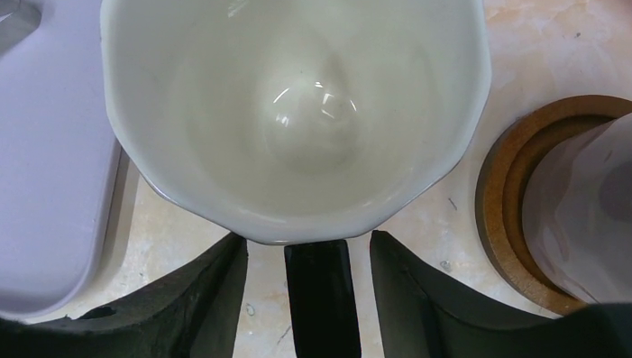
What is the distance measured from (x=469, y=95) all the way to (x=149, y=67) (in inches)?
2.85

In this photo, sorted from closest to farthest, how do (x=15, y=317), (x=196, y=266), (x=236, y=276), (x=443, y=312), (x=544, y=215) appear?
1. (x=443, y=312)
2. (x=196, y=266)
3. (x=236, y=276)
4. (x=544, y=215)
5. (x=15, y=317)

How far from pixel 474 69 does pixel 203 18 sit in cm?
6.9

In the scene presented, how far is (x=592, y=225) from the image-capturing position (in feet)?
0.426

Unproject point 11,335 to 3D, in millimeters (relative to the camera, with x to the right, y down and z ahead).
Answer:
(-30, 15, 38)

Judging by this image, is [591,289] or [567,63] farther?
[567,63]

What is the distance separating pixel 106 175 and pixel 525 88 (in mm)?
220

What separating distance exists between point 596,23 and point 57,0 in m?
0.285

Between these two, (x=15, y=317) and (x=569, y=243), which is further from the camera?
(x=15, y=317)

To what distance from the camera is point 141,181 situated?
203 mm

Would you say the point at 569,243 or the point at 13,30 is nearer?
the point at 569,243

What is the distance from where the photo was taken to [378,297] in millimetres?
131

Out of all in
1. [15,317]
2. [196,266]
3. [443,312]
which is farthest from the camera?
[15,317]

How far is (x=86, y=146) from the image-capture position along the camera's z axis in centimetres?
20.2

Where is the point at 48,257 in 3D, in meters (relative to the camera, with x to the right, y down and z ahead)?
(-0.138, 0.040, 0.200)

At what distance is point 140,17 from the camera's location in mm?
87

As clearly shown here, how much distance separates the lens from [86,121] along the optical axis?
20.3 cm

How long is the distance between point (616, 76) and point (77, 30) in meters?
0.283

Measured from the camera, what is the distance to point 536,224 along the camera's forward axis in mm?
169

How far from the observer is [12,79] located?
8.12 inches

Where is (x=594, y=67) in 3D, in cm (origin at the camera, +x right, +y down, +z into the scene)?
(14.5, -5.8, 20.0)

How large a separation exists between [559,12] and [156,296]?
230 millimetres

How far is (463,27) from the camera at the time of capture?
3.31 inches
